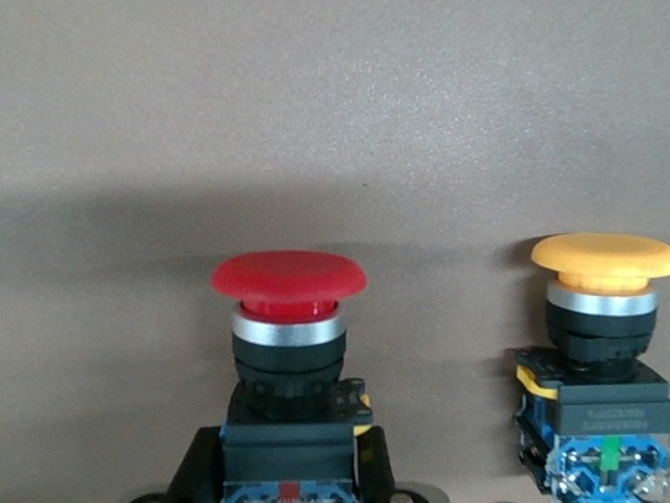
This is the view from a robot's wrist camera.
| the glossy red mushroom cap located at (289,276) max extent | 4 cm |
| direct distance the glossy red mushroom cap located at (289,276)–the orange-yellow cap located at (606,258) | 9 cm |
